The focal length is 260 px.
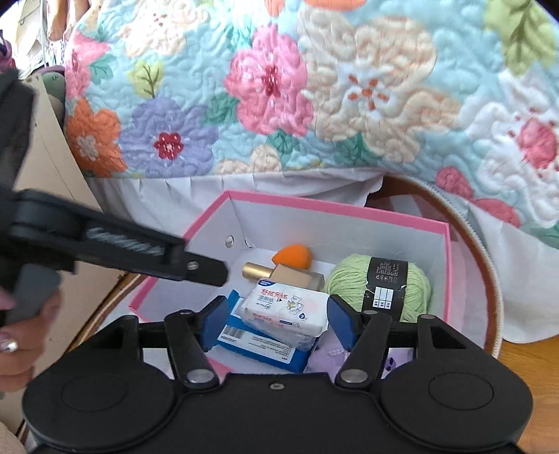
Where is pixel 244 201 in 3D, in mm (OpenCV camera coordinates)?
(-44, -55, 346)

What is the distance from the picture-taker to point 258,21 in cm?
22.5

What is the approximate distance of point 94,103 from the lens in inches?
11.46

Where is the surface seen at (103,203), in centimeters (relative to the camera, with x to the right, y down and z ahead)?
(-35.5, -8.0, 44.3)

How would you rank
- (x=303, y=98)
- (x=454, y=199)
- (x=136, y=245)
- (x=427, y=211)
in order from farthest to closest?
(x=427, y=211) > (x=303, y=98) > (x=454, y=199) > (x=136, y=245)

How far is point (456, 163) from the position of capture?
18.9 centimetres

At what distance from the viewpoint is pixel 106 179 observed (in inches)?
15.88

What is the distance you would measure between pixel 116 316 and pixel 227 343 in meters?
0.222

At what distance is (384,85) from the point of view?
0.179m

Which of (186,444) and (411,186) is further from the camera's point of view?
(411,186)

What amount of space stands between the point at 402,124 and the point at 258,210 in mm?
213

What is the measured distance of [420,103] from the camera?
6.67 inches

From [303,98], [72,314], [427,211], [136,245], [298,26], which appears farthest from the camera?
[72,314]

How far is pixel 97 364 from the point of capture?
5.3cm

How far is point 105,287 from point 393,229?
1.514 ft

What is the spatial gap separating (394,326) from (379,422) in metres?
0.049

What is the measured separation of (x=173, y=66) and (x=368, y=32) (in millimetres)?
273

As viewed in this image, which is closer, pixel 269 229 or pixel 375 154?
pixel 375 154

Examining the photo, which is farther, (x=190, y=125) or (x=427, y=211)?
(x=190, y=125)

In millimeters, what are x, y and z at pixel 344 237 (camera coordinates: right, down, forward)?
(82, -6, 311)

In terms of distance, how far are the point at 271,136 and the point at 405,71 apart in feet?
0.683

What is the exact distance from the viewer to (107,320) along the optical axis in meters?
0.352

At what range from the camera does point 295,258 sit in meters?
0.344
